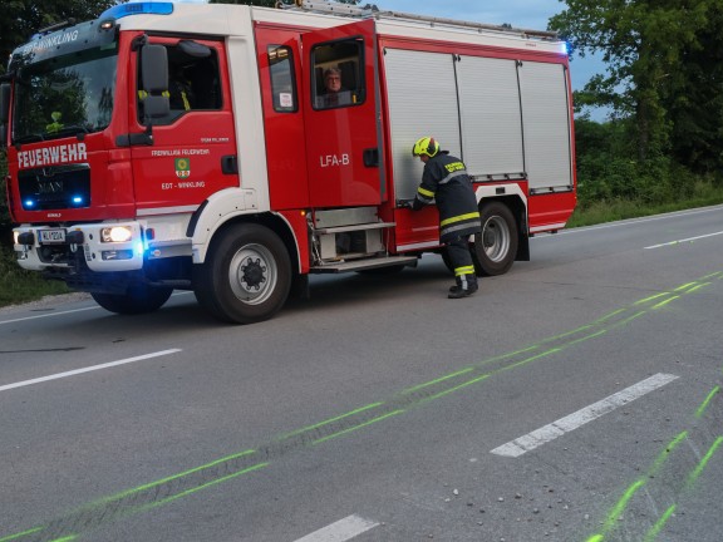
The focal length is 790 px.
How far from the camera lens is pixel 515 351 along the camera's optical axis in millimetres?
6283

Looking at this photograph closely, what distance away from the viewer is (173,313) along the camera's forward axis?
8.93m

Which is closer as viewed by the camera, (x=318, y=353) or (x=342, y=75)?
(x=318, y=353)

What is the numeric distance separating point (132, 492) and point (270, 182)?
4.69m

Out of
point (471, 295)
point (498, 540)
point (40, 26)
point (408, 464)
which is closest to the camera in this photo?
point (498, 540)

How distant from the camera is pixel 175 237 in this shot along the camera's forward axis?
7328mm

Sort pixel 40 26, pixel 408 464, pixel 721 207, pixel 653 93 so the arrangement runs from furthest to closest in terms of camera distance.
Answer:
pixel 653 93 > pixel 721 207 > pixel 40 26 > pixel 408 464

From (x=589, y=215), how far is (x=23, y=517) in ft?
64.1

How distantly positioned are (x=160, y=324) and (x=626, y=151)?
24.8 metres

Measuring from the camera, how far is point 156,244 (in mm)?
7159

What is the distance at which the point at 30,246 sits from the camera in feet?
25.9

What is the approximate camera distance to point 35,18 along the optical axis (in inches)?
632

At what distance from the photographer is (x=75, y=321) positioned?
8759 mm

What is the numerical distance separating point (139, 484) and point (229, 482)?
1.43 feet

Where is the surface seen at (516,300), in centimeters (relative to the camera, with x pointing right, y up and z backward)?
(168, -32, -863)

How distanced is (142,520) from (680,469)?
8.36ft

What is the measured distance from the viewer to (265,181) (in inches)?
314

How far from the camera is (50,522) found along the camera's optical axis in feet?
11.4

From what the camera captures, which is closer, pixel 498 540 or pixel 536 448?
pixel 498 540

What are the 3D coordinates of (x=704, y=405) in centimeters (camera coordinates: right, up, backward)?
(208, -82, -483)

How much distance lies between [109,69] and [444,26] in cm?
436

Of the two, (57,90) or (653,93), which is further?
(653,93)

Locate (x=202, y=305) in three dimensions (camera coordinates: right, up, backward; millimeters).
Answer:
(-1542, -335, -7708)
